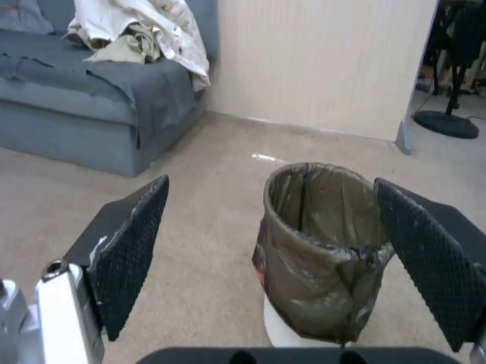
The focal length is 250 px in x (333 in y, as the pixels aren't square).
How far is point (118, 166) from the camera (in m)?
0.954
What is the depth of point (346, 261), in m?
0.349
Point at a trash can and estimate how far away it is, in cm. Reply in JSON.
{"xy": [319, 254], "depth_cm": 35.5}
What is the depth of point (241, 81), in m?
1.487
